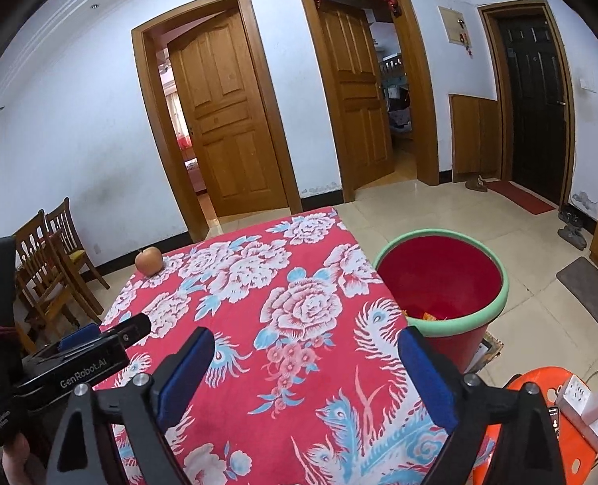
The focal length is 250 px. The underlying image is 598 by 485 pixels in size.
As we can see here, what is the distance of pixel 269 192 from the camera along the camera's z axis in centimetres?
214.9

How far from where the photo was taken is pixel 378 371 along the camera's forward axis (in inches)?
8.33

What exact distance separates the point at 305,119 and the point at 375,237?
3.300 ft

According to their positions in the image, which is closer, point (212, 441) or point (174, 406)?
point (174, 406)

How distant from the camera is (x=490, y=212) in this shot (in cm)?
143.1

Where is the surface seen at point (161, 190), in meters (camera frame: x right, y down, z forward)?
(-1.125, -0.448, 1.751)

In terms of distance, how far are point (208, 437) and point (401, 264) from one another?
437mm

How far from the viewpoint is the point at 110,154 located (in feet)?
4.92

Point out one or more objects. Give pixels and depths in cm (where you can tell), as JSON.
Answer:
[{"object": "apple", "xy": [149, 260], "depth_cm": 48.3}, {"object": "orange stool", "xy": [568, 442]}]

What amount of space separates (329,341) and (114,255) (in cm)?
251.0

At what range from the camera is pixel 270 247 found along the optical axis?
0.48 m

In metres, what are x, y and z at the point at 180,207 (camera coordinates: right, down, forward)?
(-0.976, -0.305, 1.850)

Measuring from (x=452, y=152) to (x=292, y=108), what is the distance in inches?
60.10

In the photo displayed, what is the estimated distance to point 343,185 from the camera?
6.422ft

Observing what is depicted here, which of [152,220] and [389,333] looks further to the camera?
[152,220]

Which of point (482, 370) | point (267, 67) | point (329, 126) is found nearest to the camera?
point (482, 370)

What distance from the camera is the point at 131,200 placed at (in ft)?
5.68

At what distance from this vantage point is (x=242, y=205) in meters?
2.29
